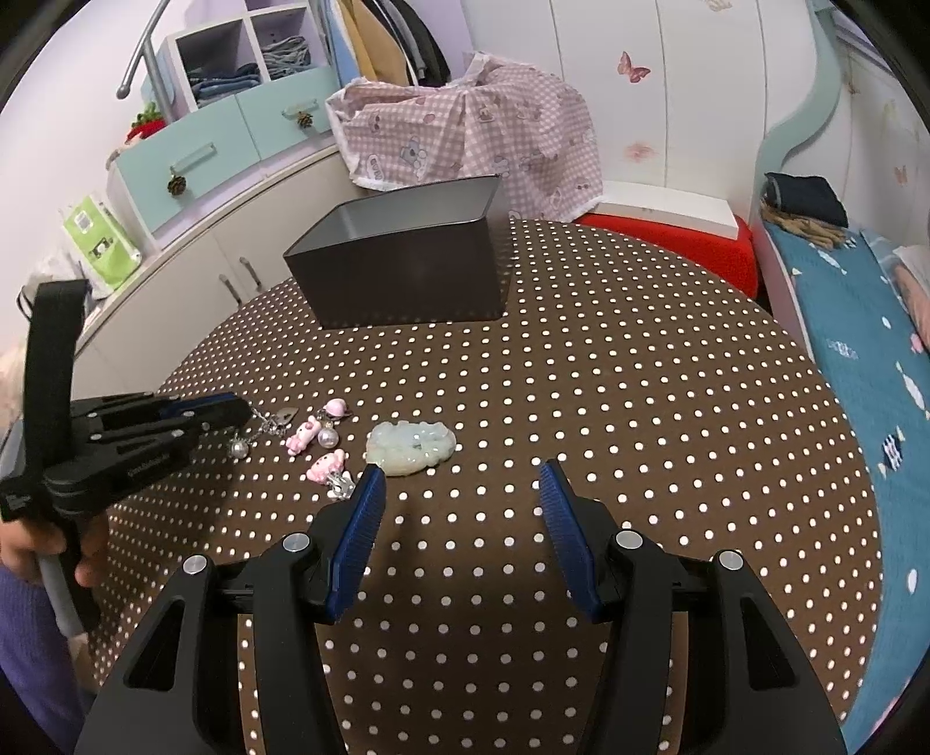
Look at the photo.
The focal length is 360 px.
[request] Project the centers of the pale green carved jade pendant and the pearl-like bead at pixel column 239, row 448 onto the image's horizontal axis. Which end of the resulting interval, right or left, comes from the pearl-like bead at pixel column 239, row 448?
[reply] left
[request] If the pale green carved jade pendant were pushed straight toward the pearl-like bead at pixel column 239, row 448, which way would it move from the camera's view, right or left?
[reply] left
